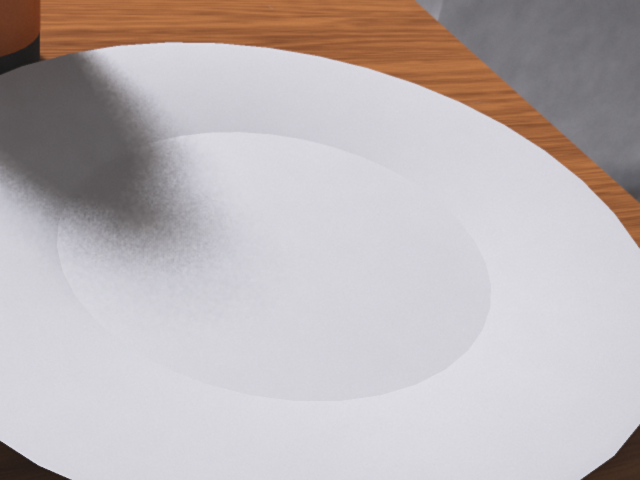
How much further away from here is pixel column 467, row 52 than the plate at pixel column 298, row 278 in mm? 173 millimetres.
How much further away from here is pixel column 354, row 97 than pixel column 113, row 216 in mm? 77 millimetres.
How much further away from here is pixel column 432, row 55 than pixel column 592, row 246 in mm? 136 millimetres.
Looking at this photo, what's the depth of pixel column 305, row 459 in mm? 216 millimetres.
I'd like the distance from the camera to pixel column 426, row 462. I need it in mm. 221 millimetres.
